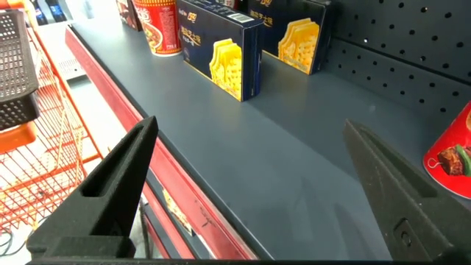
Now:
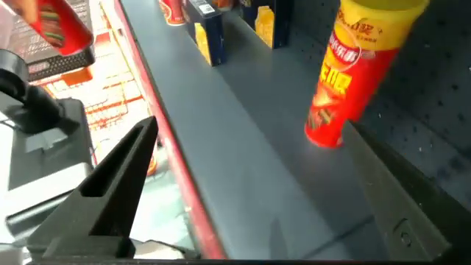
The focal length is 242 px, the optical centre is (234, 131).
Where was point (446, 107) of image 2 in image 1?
out of view
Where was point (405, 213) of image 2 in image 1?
on the gripper
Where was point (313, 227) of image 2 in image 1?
out of view
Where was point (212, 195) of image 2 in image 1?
out of view
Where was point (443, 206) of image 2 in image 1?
on the gripper
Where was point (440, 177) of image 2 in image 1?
out of view
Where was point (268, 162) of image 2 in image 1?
hidden
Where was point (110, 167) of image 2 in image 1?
on the gripper
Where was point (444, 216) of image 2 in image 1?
on the gripper
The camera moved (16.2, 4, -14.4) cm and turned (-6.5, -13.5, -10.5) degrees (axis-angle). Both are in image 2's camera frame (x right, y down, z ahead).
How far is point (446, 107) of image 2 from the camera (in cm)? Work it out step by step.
In image 1: out of view, so can't triangulate
Depth ≈ 29.1 cm
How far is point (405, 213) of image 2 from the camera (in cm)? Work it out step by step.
In image 1: it moves with the camera, so can't triangulate
Depth ≈ 7.7 cm
